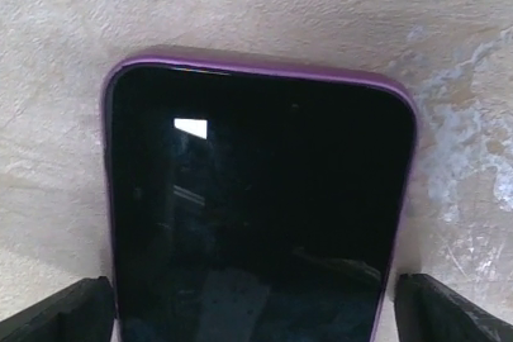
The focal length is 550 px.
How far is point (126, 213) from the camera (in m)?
0.14
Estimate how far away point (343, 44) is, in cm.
12.0
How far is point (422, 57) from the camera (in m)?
0.12
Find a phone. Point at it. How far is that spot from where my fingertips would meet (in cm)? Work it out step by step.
Where the fingertips would meet: pixel (256, 287), depth ~ 14.8 cm
Phone: pixel (260, 148), depth ~ 12.5 cm
Forward = object depth - fingertip depth = 12.5 - 14.8 = -2.3 cm
Right of the fingertips ~ 0.2 cm
Down from the fingertips ~ -3.6 cm
Straight-line distance = sqrt(forward**2 + right**2 + down**2) = sqrt((-2.3)**2 + 0.2**2 + (-3.6)**2) = 4.3 cm
